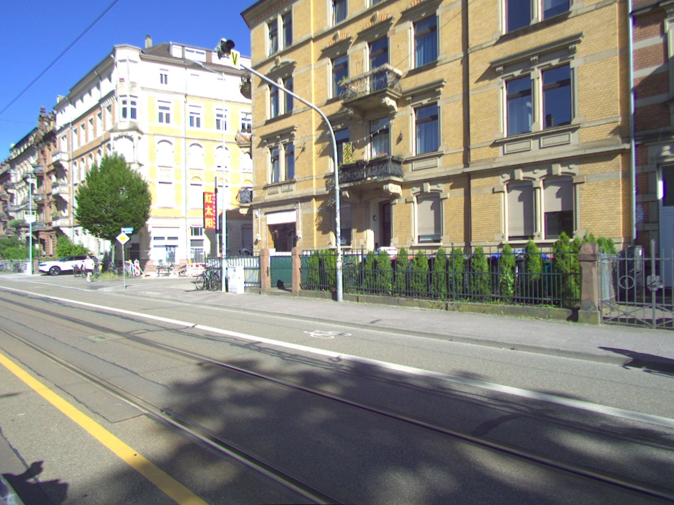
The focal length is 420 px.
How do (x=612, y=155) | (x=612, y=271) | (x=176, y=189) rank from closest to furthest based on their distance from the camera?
(x=612, y=271), (x=612, y=155), (x=176, y=189)

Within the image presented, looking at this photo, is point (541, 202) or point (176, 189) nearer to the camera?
point (541, 202)

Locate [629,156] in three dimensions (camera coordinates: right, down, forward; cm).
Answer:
(882, -282, 1334)

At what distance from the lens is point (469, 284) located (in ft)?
34.8

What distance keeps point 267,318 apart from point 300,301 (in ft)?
8.39

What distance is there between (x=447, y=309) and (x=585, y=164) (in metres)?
7.40

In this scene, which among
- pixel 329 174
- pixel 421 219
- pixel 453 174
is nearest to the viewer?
pixel 453 174

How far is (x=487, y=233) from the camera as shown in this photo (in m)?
15.9

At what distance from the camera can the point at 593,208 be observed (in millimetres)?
13799

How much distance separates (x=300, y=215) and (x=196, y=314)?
11.3m

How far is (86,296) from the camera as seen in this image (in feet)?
57.3

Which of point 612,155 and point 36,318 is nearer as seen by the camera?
point 36,318

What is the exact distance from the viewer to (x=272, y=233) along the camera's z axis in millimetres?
24329

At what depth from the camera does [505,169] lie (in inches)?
607

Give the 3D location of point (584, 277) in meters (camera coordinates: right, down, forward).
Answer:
(4.85, 0.47, 8.62)

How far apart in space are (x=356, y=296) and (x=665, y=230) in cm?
928

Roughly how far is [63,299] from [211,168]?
2673 centimetres

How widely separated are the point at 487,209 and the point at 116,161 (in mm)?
28130

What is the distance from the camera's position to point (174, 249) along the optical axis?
39.3m

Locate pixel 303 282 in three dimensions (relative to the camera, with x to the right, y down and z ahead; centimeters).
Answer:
(-113, 95, 1389)

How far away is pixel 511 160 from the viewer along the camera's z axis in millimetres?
15341

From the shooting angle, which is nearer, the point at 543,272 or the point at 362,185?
the point at 543,272

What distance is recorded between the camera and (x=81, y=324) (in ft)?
31.1
